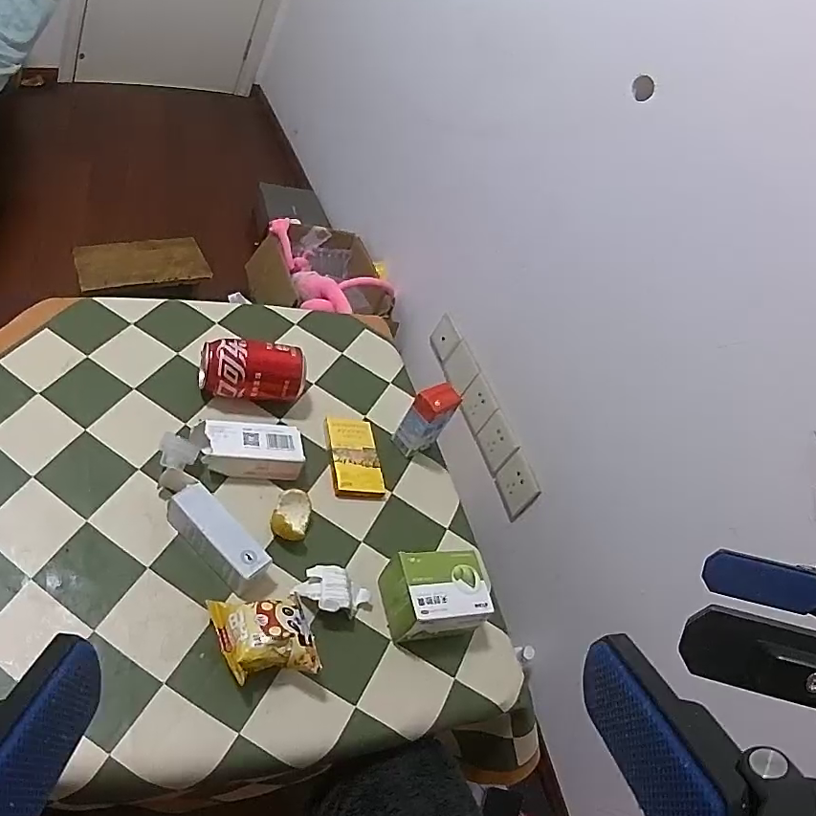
**Question:** If the wrist turned the camera away from the yellow snack bag at pixel (266,632), would it be turning left or right?
**Answer:** right

**Question:** Which statement about distance from the camera is true: the pink toy is nearer or the fruit peel is nearer?
**Answer:** the fruit peel is nearer

**Question:** To focus on the crumpled white tissue instead of the pink toy, should a photographer set the lens farther or nearer?
**Answer:** nearer

